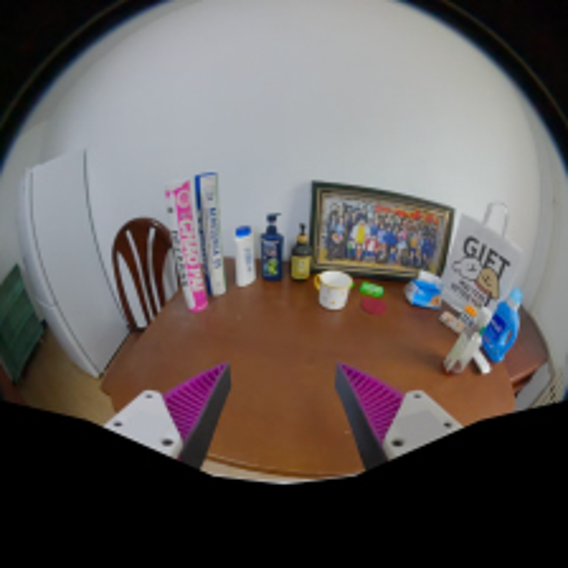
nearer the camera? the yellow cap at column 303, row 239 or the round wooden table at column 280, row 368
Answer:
The round wooden table
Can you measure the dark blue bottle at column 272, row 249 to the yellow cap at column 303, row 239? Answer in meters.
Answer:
Roughly 0.106 meters
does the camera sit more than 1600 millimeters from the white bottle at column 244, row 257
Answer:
No
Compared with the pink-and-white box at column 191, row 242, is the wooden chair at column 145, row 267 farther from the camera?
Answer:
Yes
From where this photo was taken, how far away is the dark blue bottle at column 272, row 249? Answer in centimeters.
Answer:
Roughly 71.7 centimeters
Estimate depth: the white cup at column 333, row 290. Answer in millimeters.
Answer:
Roughly 627 millimeters
